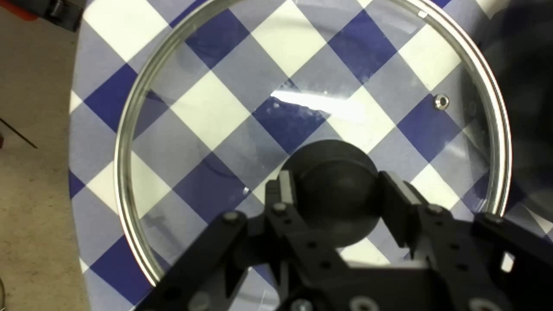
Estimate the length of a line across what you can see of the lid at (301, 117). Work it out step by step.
Actual size ≈ 23.4 cm
Edges: (116, 155), (494, 79)
Size in pixels = √((494 − 116)² + (155 − 79)²) = 386 px
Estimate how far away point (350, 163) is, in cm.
16.1
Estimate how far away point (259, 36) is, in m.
0.243
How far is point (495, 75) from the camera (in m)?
0.223
